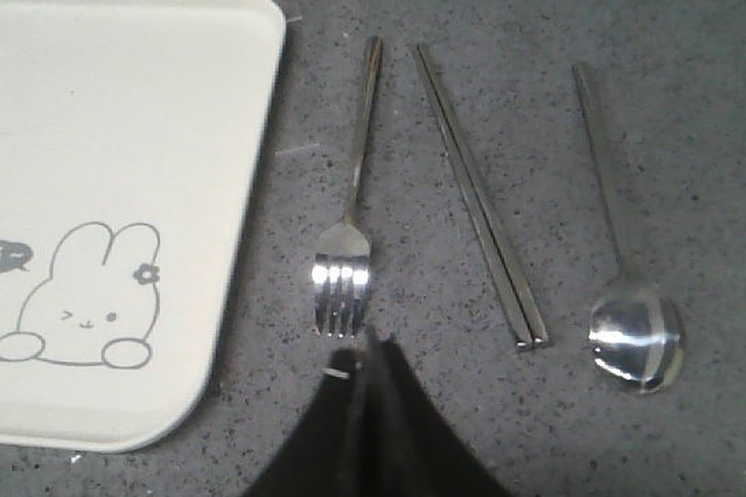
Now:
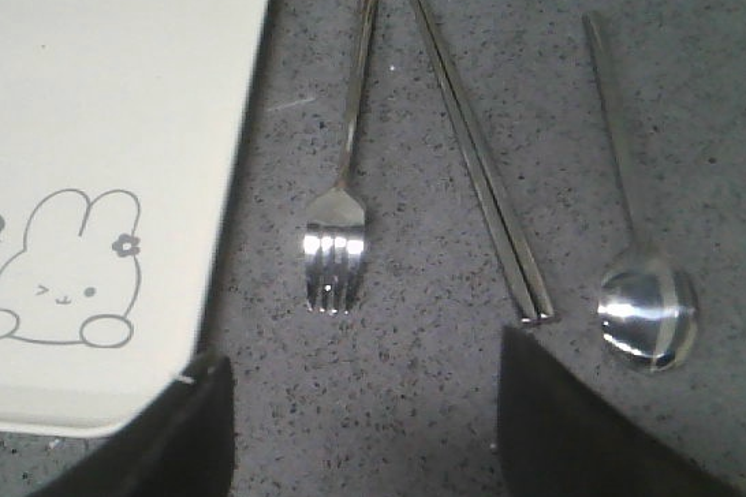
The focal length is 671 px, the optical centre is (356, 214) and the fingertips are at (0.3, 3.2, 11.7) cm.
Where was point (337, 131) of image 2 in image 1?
[344, 170]
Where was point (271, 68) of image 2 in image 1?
[283, 113]
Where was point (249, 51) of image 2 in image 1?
[262, 98]
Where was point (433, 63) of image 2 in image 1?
[434, 108]
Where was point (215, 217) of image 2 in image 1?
[230, 249]
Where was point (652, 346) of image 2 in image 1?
[641, 369]
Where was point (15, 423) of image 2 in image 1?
[40, 439]
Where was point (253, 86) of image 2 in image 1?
[266, 130]
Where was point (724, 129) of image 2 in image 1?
[705, 169]
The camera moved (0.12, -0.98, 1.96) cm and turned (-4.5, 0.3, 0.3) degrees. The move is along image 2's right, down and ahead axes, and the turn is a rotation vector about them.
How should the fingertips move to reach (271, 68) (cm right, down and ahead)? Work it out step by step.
In image 1: (283, 113)
Lens distortion: small
Corrected for the turn = (283, 113) rotated by (4.5, -0.3, -0.3) degrees = (278, 59)
Disparity in y = 59 − 68 = -9 px, too small to triangulate
Estimated depth ≈ 33.2 cm
Right of the camera = (x − centre x) × depth ÷ focal length = (271 − 356) × 33.2 ÷ 671 = -4.2 cm
Down from the camera = (y − centre y) × depth ÷ focal length = (68 − 214) × 33.2 ÷ 671 = -7.2 cm
Offset = (right, down, depth) − fingertips = (-4.2, -7.2, 33.2) − (0.3, 3.2, 11.7) = (-4.5, -10.4, 21.5) cm
Between the fingers? no
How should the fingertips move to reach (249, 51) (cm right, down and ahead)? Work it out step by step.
In image 1: (262, 98)
Lens distortion: small
Corrected for the turn = (262, 98) rotated by (4.5, -0.3, -0.3) degrees = (256, 43)
Disparity in y = 43 − 51 = -8 px, too small to triangulate
Estimated depth ≈ 32.2 cm
Right of the camera = (x − centre x) × depth ÷ focal length = (249 − 356) × 32.2 ÷ 671 = -5.1 cm
Down from the camera = (y − centre y) × depth ÷ focal length = (51 − 214) × 32.2 ÷ 671 = -7.8 cm
Offset = (right, down, depth) − fingertips = (-5.1, -7.8, 32.2) − (0.3, 3.2, 11.7) = (-5.4, -11.0, 20.5) cm
Between the fingers? no
